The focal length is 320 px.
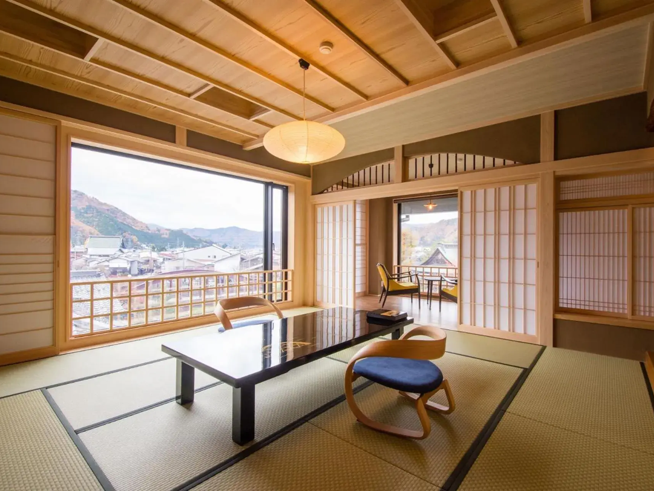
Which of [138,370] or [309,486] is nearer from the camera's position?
[309,486]

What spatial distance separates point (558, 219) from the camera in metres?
3.46

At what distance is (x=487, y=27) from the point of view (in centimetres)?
222

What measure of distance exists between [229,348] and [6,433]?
1.27 meters

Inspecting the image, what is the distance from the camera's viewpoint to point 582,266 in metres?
3.41

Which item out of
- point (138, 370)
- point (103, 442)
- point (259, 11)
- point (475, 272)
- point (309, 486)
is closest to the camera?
point (309, 486)

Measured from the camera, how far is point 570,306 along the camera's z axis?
3.48 metres

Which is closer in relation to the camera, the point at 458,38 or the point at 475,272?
the point at 458,38

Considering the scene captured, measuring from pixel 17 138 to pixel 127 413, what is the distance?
2.80 meters

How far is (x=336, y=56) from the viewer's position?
264 centimetres

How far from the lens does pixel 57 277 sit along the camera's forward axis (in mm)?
3301

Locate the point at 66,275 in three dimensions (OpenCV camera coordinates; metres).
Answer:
(-2.64, 0.31, 3.37)

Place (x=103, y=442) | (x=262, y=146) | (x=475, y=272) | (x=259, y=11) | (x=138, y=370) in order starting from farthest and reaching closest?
(x=262, y=146)
(x=475, y=272)
(x=138, y=370)
(x=259, y=11)
(x=103, y=442)

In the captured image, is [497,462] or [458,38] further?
[458,38]

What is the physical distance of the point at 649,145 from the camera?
2.86m

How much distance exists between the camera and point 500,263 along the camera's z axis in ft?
12.8

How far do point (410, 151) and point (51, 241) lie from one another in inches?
169

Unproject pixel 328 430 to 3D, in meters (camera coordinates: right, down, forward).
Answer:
(0.02, 1.10, 1.90)

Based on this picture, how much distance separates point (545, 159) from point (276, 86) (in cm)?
298

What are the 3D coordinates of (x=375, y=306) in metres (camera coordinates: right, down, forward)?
(0.98, 1.22, 6.35)

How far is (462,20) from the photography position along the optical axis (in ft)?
7.14

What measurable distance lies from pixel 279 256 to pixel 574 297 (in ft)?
14.1

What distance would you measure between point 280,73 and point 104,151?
7.85ft
